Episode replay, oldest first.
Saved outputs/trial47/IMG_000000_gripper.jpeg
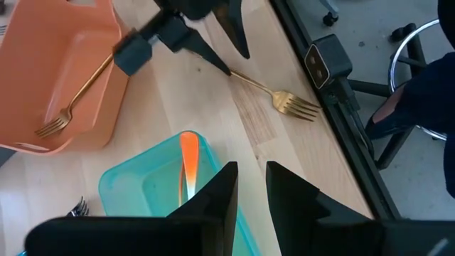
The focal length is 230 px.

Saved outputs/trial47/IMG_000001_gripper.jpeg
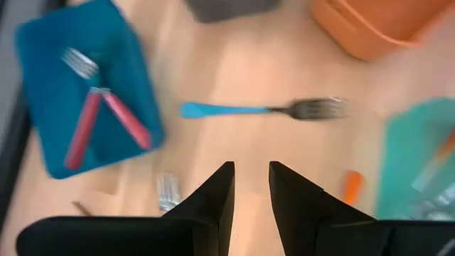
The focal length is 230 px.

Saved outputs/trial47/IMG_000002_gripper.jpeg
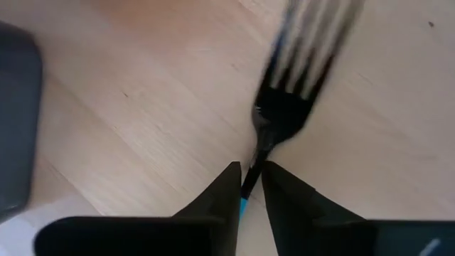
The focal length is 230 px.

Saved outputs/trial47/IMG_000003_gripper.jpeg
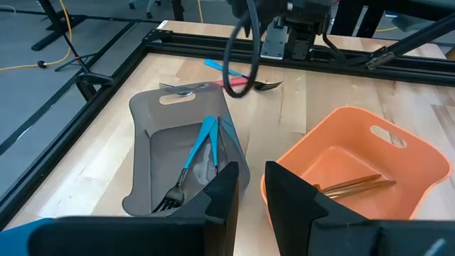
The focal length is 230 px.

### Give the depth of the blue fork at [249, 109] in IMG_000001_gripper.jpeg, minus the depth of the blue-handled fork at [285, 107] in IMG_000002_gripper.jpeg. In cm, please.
19.5

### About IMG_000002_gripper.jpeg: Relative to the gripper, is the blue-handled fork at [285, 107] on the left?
No.

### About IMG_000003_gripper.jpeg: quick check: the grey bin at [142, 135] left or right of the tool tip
left

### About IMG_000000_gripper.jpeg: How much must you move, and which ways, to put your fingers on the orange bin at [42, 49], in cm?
27.8 left; 5.3 up; 24.7 forward

